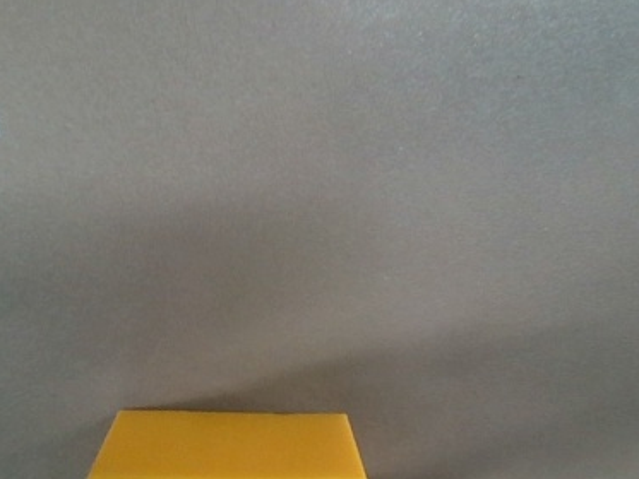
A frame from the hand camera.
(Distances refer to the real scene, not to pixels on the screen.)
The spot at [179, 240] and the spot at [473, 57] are 8.6 cm apart.
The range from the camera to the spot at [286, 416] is 17.5 cm.
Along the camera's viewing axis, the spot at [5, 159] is 15.9 cm out.
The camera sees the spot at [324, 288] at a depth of 17.3 cm.
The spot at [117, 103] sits 16.0 cm from the camera.
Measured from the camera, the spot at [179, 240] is 16.7 cm away.
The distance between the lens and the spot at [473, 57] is 16.9 cm.
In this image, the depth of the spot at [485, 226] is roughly 17.5 cm.
